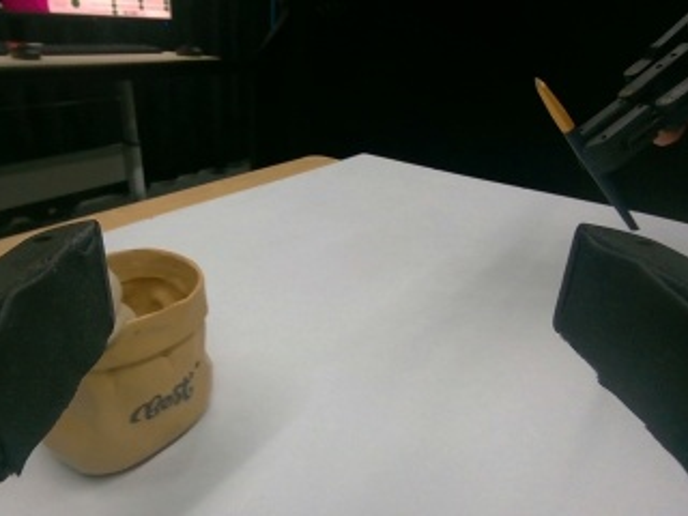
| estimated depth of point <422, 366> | 29.5 cm |
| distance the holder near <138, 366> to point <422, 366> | 17.3 cm |
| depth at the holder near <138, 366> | 18.7 cm |
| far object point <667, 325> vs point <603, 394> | point <603, 394> |
